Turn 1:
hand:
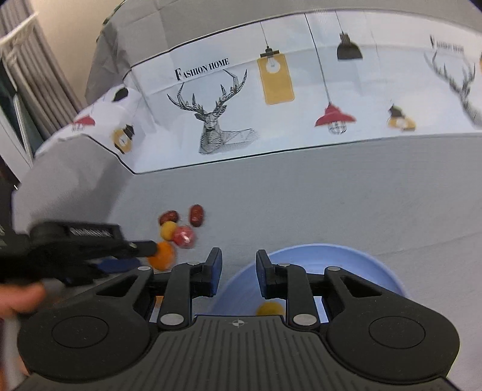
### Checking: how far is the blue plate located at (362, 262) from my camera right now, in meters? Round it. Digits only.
0.19

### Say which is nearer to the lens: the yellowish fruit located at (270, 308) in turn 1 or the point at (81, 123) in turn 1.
yellowish fruit located at (270, 308) in turn 1

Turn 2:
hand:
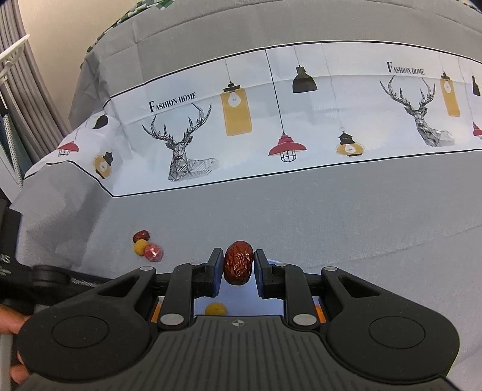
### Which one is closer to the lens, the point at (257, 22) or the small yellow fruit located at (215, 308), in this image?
small yellow fruit located at (215, 308)

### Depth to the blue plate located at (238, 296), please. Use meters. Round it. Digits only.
0.27

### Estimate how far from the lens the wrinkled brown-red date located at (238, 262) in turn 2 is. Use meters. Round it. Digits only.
0.13

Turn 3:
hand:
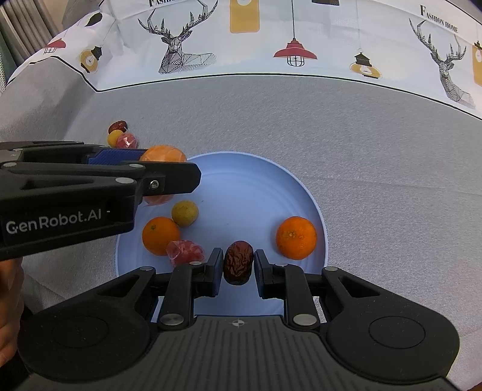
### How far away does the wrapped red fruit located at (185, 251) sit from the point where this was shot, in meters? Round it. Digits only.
0.19

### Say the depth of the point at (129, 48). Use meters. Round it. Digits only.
0.42

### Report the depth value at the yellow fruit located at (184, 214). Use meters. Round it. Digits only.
0.22

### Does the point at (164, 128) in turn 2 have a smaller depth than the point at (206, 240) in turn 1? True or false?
false

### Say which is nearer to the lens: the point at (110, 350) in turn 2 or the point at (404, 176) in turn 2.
point at (110, 350) in turn 2

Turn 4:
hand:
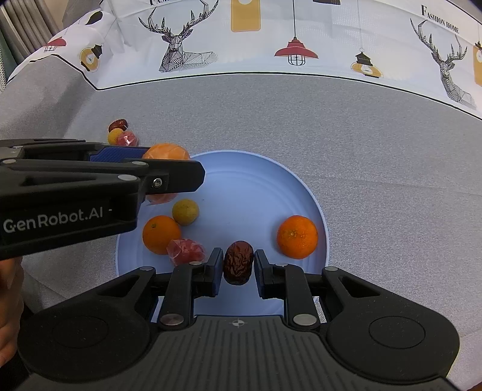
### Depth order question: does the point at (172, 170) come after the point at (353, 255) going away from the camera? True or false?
false

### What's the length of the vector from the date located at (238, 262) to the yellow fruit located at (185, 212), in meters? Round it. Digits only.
0.10

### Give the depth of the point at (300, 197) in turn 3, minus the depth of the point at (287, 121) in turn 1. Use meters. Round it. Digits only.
-0.20

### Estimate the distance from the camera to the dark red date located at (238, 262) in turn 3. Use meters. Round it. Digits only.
0.13

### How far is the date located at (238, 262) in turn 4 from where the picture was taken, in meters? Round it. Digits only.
0.13

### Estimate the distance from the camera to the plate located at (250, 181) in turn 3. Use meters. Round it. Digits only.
0.24

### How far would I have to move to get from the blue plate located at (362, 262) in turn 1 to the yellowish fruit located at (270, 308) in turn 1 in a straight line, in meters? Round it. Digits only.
0.10

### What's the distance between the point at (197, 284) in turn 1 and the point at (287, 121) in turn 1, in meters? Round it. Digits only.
0.39

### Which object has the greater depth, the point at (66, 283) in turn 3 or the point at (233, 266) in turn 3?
point at (66, 283) in turn 3

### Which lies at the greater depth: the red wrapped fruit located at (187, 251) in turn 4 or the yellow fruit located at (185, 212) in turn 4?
yellow fruit

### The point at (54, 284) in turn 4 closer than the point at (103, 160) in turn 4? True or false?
false

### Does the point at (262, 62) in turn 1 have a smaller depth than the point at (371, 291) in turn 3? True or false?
false

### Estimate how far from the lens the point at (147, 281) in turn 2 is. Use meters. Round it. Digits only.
0.08

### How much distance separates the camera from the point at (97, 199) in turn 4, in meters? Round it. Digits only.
0.06

